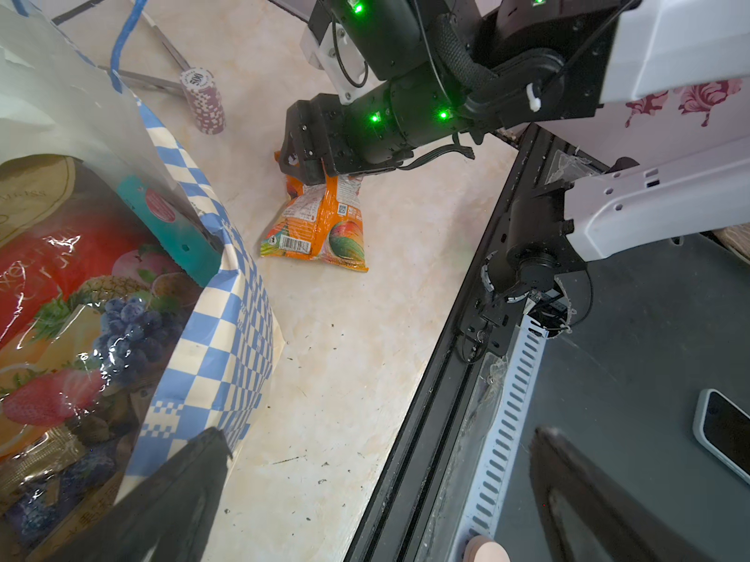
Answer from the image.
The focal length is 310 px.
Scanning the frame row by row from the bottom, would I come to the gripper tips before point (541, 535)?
No.

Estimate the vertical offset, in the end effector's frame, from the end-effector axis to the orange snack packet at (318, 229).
Move the gripper 3.8 centimetres down.

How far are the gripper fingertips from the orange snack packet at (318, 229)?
29.0 centimetres from the fingertips.

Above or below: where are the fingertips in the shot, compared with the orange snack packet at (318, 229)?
The fingertips appear below the orange snack packet at (318, 229) in the shot.

